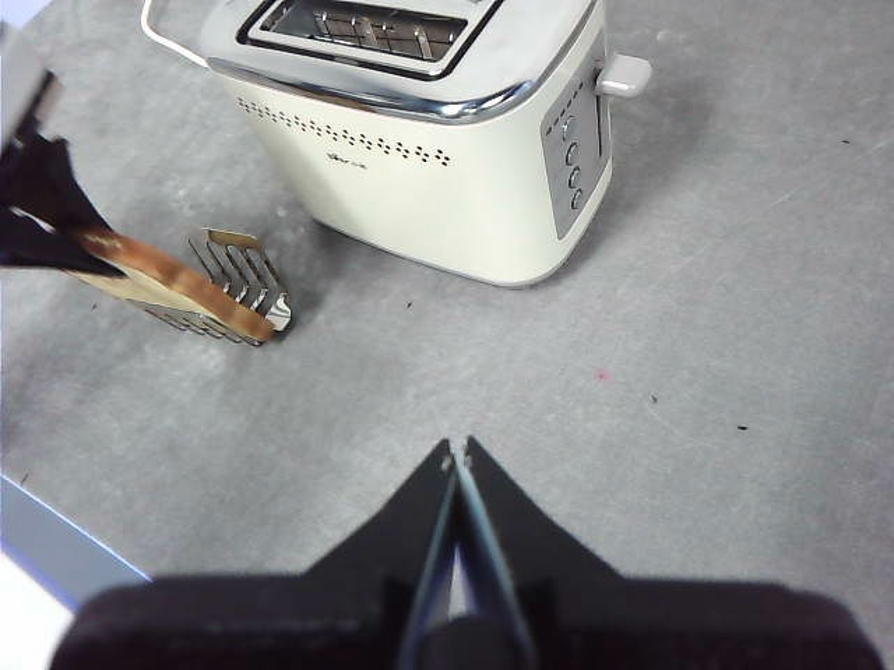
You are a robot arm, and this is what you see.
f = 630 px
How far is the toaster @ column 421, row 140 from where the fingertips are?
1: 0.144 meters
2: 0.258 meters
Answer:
2
